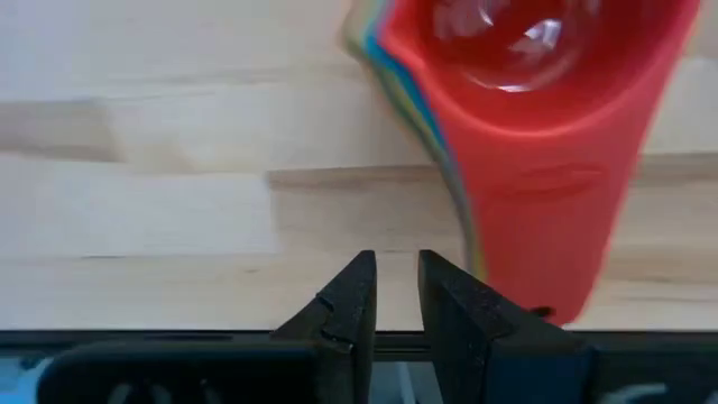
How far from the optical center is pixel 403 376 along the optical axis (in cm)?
20.8

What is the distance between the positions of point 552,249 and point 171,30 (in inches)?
6.53

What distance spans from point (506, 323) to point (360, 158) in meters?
0.112

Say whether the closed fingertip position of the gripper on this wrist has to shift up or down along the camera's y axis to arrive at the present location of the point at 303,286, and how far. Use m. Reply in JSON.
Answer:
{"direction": "down", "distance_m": 0.026}

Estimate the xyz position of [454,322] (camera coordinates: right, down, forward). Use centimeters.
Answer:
(1.8, 2.5, 7.5)

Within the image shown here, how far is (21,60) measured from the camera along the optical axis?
159mm

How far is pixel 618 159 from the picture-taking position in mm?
92

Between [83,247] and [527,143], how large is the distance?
0.739 feet

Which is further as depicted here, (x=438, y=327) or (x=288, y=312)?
(x=288, y=312)

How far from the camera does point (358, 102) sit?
0.155 metres

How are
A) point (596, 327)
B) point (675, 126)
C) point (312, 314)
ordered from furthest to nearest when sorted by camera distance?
point (596, 327) → point (675, 126) → point (312, 314)

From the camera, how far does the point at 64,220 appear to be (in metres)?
0.190

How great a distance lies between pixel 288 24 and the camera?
0.475 feet

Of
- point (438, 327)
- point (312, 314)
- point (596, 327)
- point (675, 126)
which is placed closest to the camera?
point (312, 314)

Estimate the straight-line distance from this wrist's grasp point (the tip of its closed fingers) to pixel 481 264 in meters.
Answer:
0.024

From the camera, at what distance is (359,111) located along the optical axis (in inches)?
6.15

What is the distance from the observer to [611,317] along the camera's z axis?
187mm

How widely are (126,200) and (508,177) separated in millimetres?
182

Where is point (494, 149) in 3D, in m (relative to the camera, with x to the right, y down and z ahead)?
(0.031, -0.013, 0.089)

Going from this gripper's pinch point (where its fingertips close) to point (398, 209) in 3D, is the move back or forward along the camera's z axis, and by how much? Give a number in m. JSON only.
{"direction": "forward", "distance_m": 0.063}

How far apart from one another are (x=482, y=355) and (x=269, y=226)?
0.138m

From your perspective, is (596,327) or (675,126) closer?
(675,126)

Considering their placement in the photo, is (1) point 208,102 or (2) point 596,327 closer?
(1) point 208,102

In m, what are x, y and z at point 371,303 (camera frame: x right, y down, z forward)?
(0.001, 0.022, 0.079)

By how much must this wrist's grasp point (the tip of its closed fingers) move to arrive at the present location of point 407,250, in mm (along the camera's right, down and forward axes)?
(10, 5, 72)

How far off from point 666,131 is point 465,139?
11.9cm

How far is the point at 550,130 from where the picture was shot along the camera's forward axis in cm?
8.7
